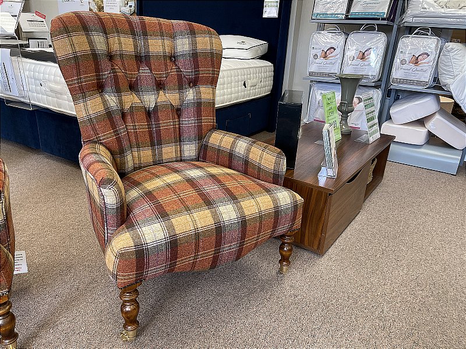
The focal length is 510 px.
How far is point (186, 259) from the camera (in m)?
1.880
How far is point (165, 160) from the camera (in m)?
2.277
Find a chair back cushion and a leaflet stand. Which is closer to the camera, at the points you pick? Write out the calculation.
Chair back cushion: at (139, 84), depth ≈ 218.9 cm
Leaflet stand: at (370, 120), depth ≈ 282.4 cm
Compare the depths: 218.9 < 282.4
Closer: chair back cushion
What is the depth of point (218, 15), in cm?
407.3
